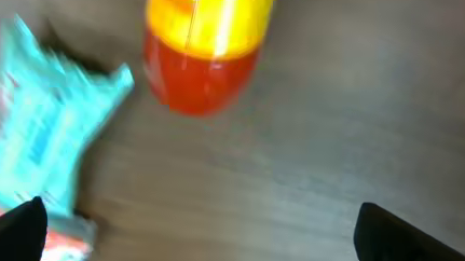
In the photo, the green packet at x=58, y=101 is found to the left of the gripper.
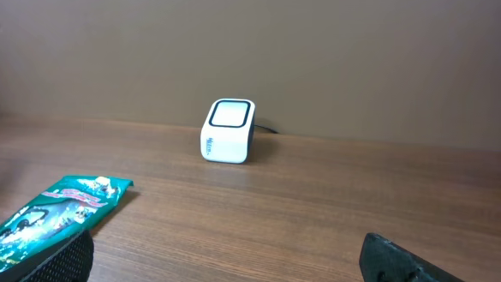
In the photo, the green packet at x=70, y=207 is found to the left of the gripper.
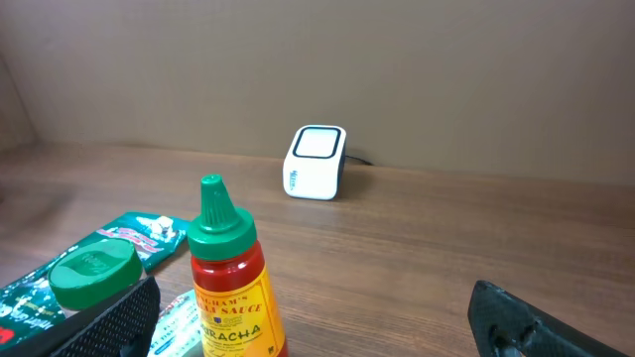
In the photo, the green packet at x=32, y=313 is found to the left of the gripper.
